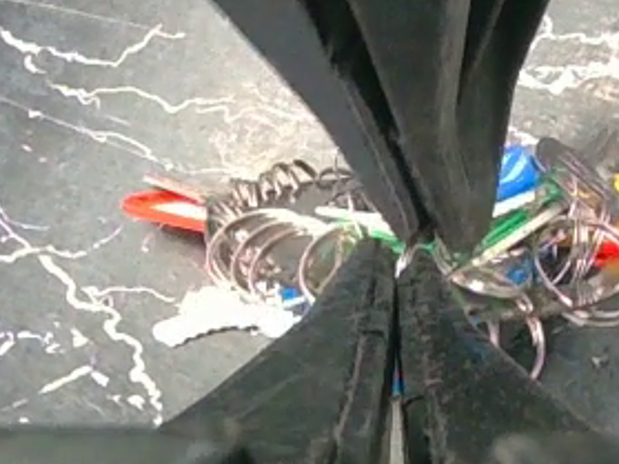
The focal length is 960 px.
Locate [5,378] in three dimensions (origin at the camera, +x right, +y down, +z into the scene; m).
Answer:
(-0.095, 0.045, 0.320)

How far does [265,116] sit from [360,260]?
186 mm

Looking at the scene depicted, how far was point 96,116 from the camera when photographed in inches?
13.16

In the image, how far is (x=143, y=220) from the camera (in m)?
0.318

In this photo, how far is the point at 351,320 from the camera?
0.350ft

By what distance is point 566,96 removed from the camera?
280 mm

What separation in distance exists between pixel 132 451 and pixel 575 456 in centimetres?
1.5

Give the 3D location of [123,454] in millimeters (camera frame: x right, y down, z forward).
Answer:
(-6, 8, 34)

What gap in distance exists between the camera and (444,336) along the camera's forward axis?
10.2 cm

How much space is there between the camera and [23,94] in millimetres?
347

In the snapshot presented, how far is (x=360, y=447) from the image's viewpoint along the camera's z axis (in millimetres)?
76

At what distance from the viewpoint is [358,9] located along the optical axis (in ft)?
0.350

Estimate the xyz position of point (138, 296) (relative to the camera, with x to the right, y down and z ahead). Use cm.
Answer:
(-5.2, 1.9, 31.1)

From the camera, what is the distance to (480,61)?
134 mm
